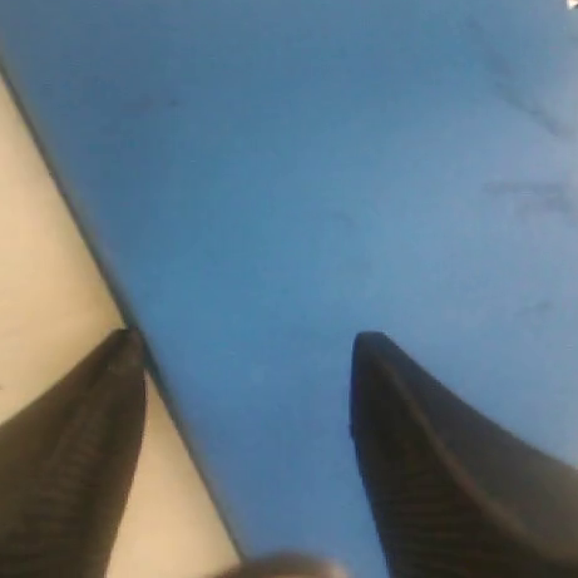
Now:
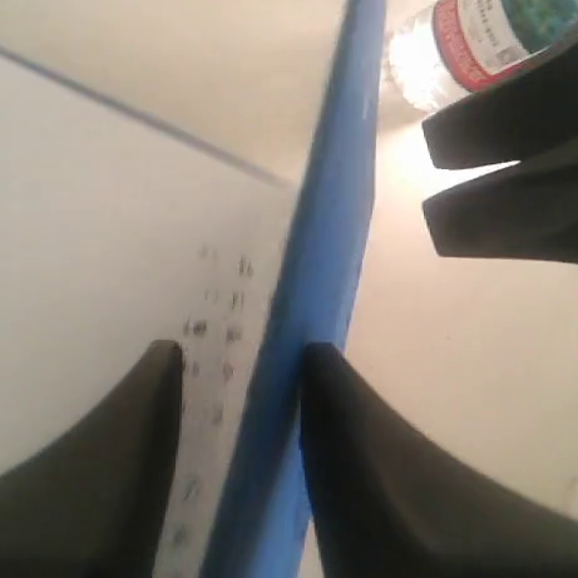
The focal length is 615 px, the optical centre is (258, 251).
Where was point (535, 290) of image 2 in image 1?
out of view
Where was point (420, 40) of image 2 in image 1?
out of view
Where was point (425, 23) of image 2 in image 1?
out of view
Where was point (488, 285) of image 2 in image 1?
out of view
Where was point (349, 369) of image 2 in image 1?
on the gripper
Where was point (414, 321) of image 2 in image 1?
out of view
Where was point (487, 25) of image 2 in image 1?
out of view
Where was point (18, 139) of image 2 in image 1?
out of view
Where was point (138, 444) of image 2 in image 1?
on the gripper
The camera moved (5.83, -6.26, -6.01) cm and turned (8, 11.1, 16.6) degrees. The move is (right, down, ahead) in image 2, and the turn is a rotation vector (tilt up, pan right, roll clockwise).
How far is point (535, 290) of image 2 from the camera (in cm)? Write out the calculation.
Same point in image 1: out of view, so can't triangulate
Depth by eye ≈ 44.3 cm
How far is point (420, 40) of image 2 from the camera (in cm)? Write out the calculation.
Same point in image 1: out of view, so can't triangulate
Depth by eye ≈ 37.3 cm
